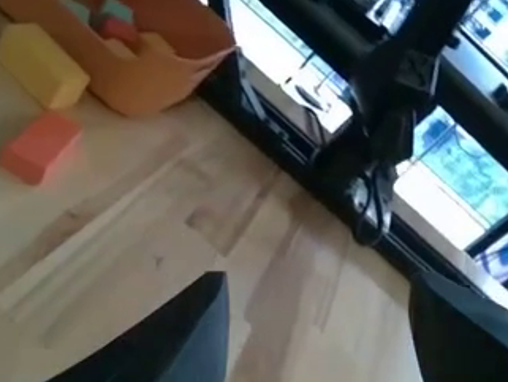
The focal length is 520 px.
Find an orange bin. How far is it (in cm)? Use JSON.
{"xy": [146, 83], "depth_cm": 41.4}
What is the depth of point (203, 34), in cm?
49.2
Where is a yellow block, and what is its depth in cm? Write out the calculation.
Pixel: (30, 53)
Endpoints: (22, 83), (59, 46)
Span in the image = sqrt((59 - 22)**2 + (83 - 46)**2) = 52 px
Physical span ~ 3.9 cm
Depth = focal length * physical span / span in the image = 520 * 3.9 / 52 = 39.0 cm
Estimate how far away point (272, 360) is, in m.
0.361
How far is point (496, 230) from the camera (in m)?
2.527
